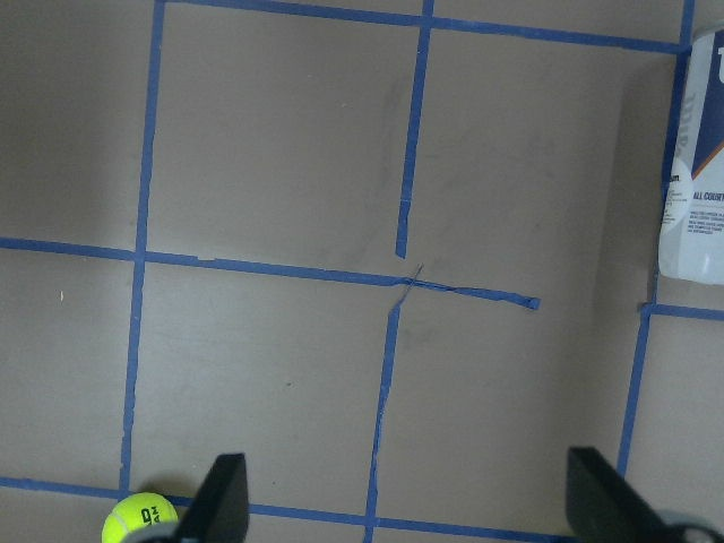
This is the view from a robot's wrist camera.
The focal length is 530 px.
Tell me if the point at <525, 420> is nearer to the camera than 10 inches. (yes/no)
no
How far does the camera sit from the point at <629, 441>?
20.0 inches
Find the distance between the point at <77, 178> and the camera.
19.2 inches
